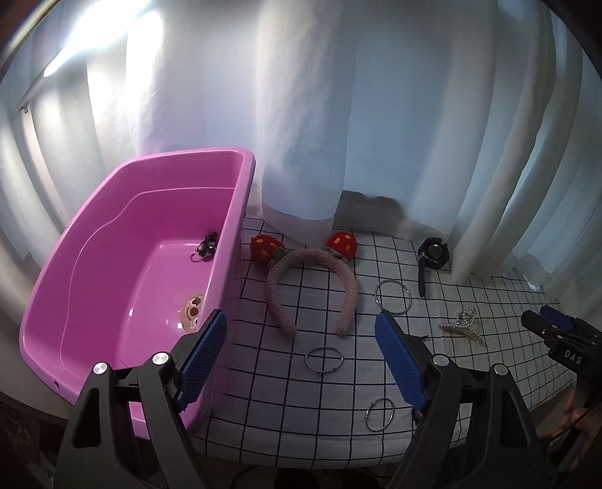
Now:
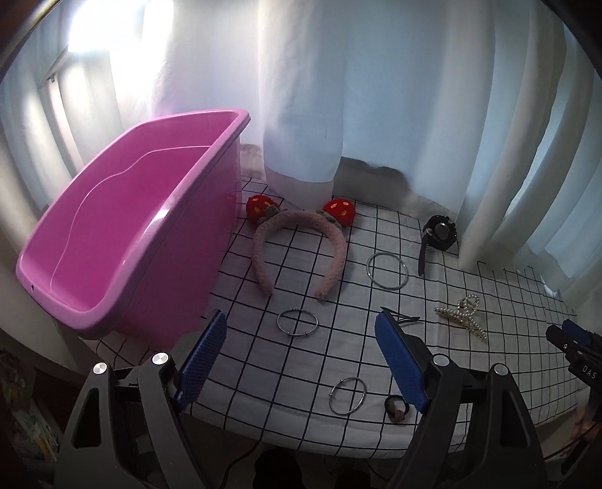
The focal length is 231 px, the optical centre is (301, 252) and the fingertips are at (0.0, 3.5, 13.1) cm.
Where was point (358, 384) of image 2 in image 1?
[386, 403]
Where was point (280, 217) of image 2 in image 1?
[288, 258]
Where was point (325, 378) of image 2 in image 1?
[358, 404]
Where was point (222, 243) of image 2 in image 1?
[235, 289]
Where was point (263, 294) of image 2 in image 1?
[287, 338]
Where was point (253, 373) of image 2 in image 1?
[294, 413]
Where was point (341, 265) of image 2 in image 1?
[355, 299]
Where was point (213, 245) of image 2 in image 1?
[228, 292]
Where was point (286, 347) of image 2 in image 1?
[318, 384]
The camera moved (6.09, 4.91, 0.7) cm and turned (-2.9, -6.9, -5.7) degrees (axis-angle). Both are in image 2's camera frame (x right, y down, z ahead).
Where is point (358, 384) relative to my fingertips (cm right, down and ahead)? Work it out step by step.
Same point in image 1: (386, 403)
Lens distortion: too large to triangulate
Depth by eye ~ 25.3 cm
Right of the camera ~ 7.2 cm
Down from the camera ~ 16.9 cm
Offset = (right, down, depth) - fingertips = (7.2, 16.9, 25.3) - (0.0, 3.5, 13.1) = (7.2, 13.4, 12.2) cm
If I closed now, would that point be between the fingertips? no
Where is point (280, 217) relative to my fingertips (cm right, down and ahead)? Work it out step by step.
Same point in image 1: (288, 258)
Lens distortion: small
Without the rotation = (288, 258) rotated by (2.9, 6.9, 5.7) degrees = (316, 246)
Disparity in x = 316 - 280 = 36 px
Pixels from centre = 316 - 301 = 15 px
Depth = (focal length * move right - pixels from centre * move ahead) / disparity = (231 * 6.09 - 15 * 0.7) / 36 = (1406.79 - 10.5) / 36 = 1396.29 / 36 = 38.8 cm
Right of the camera = (x - centre x) * depth / focal length = (280 - 301) * 38.8 / 231 = -3.5 cm
Down from the camera = (y - centre y) * depth / focal length = (217 - 252) * 38.8 / 231 = -5.9 cm
Offset = (right, down, depth) - fingertips = (-3.5, -5.9, 38.8) - (0.0, 3.5, 13.1) = (-3.5, -9.4, 25.7) cm
If I closed now, would that point be between the fingertips? no
